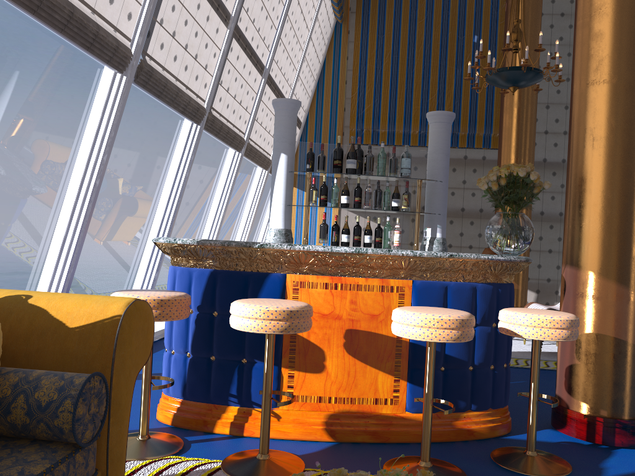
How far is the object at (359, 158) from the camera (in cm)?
428.3
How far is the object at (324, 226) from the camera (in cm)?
425.8
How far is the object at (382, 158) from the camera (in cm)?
425.9
